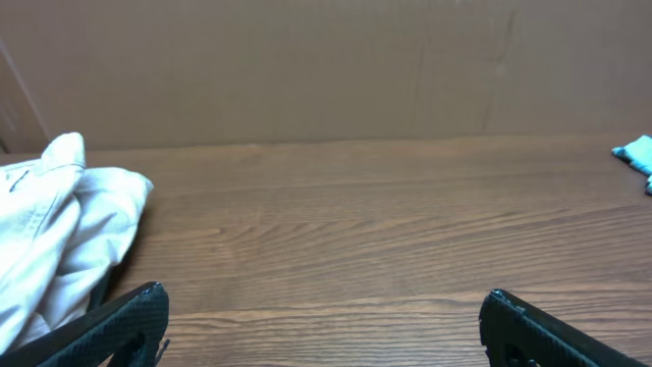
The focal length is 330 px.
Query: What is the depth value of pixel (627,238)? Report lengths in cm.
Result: Somewhere near 37.4cm.
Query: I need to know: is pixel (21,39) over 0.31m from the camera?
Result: Yes
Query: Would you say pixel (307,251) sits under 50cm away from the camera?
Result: Yes
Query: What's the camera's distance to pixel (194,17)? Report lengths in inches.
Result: Somewhere near 19.8in.
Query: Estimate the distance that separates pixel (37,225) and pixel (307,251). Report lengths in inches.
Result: ~9.2in
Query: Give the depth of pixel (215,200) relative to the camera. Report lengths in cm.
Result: About 44.7cm.
